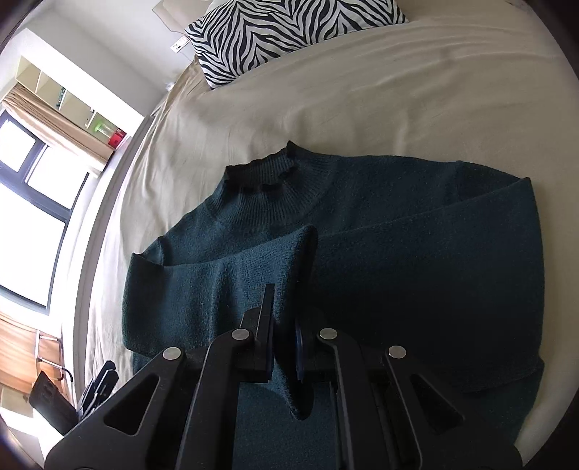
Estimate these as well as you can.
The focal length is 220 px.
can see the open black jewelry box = False
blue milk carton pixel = No blue milk carton in view
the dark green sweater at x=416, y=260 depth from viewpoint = 14.1 cm
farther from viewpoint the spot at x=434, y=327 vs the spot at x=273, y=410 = The spot at x=273, y=410
